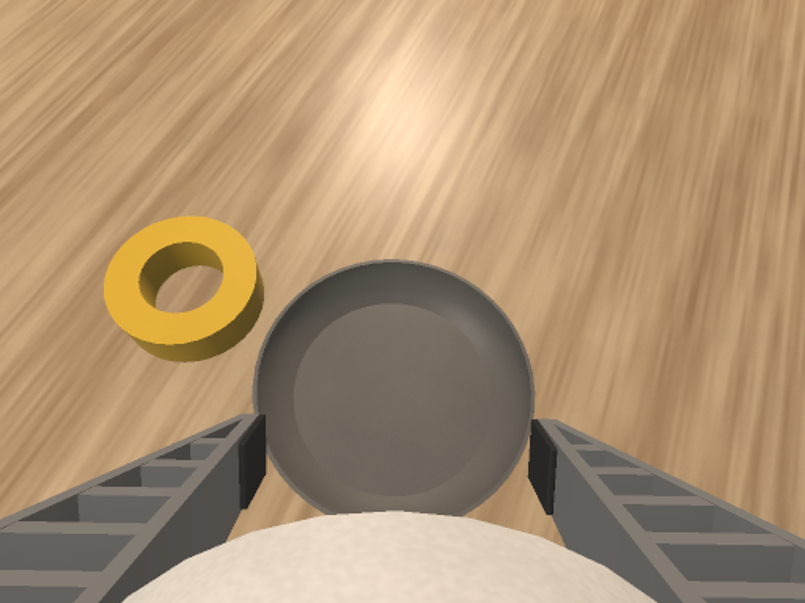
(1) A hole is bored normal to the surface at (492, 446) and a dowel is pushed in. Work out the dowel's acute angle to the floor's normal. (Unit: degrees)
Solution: 39
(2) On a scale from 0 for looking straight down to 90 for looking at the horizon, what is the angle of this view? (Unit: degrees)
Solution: 27
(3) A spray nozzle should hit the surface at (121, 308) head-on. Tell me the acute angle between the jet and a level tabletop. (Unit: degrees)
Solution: 90
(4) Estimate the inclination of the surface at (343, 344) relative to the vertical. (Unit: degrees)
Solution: 90
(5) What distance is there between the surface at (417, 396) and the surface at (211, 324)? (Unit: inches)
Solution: 3
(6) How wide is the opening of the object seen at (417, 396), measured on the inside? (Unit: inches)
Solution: 4
